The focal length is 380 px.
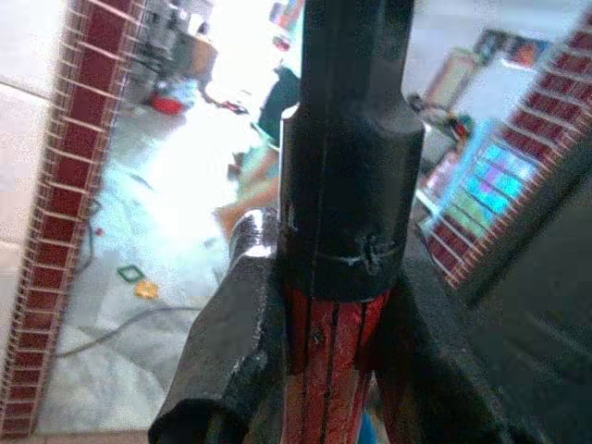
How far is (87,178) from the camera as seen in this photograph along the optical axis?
529 millimetres

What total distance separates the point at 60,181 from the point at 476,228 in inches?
35.89

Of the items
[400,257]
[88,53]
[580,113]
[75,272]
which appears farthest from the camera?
[580,113]

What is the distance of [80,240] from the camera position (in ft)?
1.91

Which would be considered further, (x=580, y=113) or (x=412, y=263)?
(x=580, y=113)

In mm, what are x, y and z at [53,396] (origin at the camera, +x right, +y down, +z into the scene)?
(-565, 401, 868)

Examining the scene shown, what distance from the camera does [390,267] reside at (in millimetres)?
62

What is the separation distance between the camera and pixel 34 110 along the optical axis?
0.48m

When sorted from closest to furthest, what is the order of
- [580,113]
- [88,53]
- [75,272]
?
1. [88,53]
2. [75,272]
3. [580,113]

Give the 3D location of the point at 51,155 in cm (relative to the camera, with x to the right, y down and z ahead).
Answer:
(-33.0, -9.3, 50.1)

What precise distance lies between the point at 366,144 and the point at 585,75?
3.450 ft

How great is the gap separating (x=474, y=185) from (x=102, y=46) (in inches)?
35.37

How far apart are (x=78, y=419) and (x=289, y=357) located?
101.7cm

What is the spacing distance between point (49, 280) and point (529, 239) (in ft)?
3.47

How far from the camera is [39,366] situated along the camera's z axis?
70.0cm

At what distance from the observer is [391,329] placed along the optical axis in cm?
6.5

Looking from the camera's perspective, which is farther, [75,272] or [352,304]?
[75,272]

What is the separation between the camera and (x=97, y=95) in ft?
1.56

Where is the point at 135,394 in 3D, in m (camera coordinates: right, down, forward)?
(-0.408, 0.435, 0.949)

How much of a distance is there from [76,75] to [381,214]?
0.52 m

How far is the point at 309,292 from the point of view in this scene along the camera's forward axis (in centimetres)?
6.4

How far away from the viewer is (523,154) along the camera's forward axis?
2.944 ft

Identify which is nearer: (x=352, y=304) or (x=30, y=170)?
(x=352, y=304)
